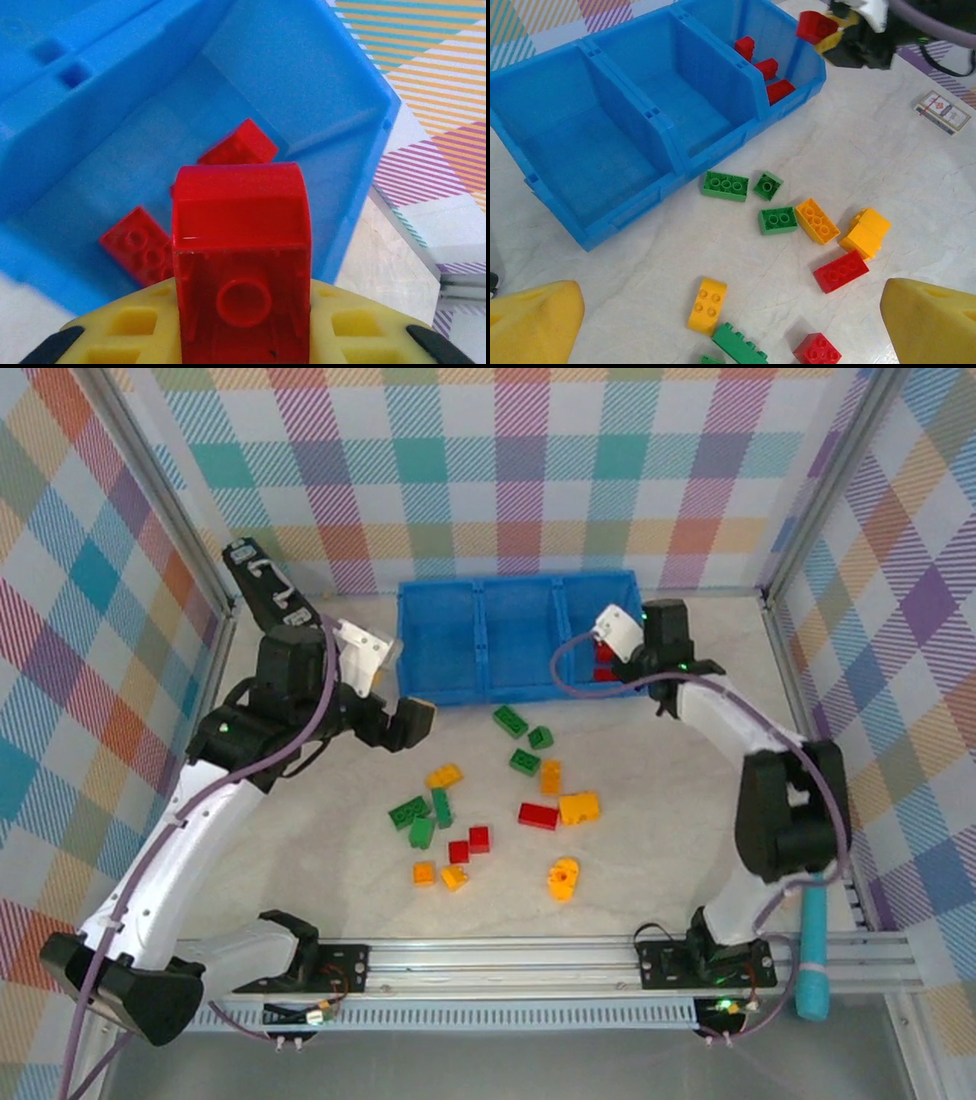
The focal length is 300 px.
Left/right offset of the red brick near (x=241, y=251) with respect to the end effector in m?
Left 0.001 m.
Up or down in the image to point at the red brick near (x=241, y=251)?
A: up
B: down
A
